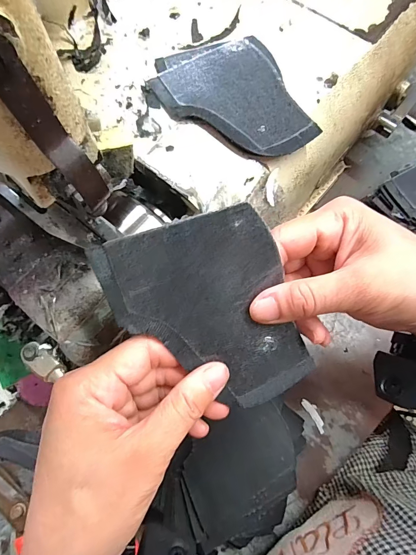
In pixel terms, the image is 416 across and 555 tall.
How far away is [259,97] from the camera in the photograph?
0.252 meters

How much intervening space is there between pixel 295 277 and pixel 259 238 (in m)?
0.046

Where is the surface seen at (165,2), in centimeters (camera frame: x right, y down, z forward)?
(-3.9, -24.8, 29.1)

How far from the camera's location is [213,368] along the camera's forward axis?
17.0 cm

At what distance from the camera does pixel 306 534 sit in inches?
9.61

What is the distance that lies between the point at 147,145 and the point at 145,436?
0.195 m

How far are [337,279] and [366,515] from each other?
7.13 inches

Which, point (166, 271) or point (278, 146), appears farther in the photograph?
point (278, 146)

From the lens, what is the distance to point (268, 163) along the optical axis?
248 mm

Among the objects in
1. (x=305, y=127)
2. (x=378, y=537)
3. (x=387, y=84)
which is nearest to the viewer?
(x=378, y=537)

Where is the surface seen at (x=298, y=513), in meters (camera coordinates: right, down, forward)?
(0.083, 0.214, 0.294)

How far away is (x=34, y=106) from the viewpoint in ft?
0.360

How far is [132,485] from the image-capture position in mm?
136

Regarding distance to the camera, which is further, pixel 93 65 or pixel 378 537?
pixel 93 65

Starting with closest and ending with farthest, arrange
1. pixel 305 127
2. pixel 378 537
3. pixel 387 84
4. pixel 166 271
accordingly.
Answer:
1. pixel 166 271
2. pixel 378 537
3. pixel 305 127
4. pixel 387 84

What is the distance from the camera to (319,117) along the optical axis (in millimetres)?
266

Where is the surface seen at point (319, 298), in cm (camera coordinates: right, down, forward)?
(5.5, 1.0, 16.0)

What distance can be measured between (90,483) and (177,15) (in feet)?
1.155

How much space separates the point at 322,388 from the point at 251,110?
0.878 ft

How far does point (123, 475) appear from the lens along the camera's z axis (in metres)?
0.134

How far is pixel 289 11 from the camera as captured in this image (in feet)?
0.950

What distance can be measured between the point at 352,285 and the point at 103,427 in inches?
5.32
